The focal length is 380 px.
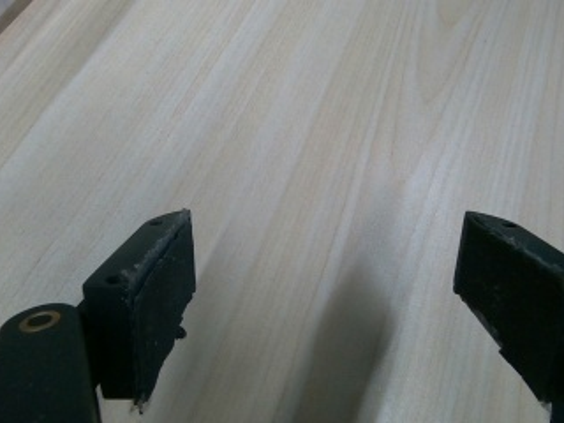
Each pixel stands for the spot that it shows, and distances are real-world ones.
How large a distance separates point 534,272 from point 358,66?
10.9cm

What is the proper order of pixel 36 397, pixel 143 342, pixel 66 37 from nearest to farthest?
pixel 36 397 → pixel 143 342 → pixel 66 37

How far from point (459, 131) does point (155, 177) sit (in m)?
0.116

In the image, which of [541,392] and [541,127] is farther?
[541,127]

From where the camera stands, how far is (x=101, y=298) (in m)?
0.063

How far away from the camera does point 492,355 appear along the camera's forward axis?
0.406 feet

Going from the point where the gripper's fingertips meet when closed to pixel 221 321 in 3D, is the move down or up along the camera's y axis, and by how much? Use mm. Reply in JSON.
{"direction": "down", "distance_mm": 26}

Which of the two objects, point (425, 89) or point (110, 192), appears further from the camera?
point (425, 89)

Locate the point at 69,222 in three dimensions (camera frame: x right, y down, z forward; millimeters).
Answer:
(-65, 4, 118)

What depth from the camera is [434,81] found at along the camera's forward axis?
0.156 m

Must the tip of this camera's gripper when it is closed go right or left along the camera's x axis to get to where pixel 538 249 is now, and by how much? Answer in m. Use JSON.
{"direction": "right", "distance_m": 0.037}

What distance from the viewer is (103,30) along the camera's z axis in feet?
0.461

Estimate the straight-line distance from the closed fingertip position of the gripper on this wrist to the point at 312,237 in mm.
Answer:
15

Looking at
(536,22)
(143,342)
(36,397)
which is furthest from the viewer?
(536,22)

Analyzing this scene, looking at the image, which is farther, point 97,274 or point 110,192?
point 110,192

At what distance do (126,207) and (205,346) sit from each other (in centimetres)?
5.0

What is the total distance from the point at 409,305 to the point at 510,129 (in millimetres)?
88

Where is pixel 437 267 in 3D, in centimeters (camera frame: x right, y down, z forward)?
(5.4, 1.9, 13.1)

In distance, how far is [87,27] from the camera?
0.140m

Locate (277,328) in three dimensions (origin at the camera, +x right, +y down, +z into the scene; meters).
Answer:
(-0.001, 0.036, 0.117)

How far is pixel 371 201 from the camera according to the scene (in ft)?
0.442

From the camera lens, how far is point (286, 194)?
5.16 inches

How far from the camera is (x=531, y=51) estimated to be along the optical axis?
0.555ft

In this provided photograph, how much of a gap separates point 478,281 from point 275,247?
61 mm

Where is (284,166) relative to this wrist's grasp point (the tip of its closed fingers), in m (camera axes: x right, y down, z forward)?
(-0.012, -0.023, 0.021)

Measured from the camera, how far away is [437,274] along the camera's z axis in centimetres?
13.0

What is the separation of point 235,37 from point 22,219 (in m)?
0.097
